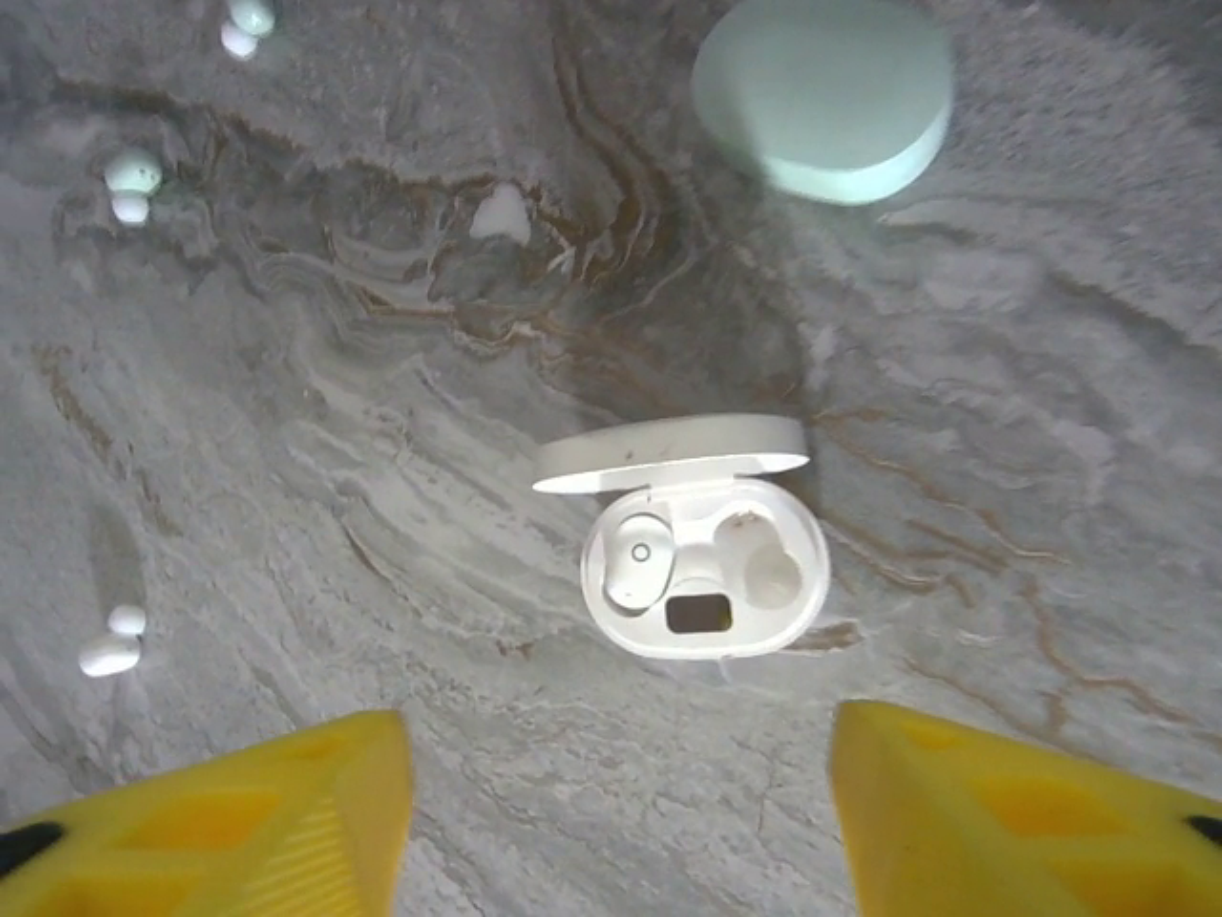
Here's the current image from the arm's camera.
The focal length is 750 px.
Comparing the charging case at (749, 581) and the earbud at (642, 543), the physically smaller object is the earbud.
Measured along the camera's axes, the move that sends the earbud at (642, 543) to where the charging case at (749, 581) is comes to 24 millimetres right, 8 millimetres down and 10 millimetres back.
From the earbud at (642, 543), the spot where the case lid at (711, 447) is lies, in the camera's frame, 12 millimetres right, 22 millimetres up and 34 millimetres back.
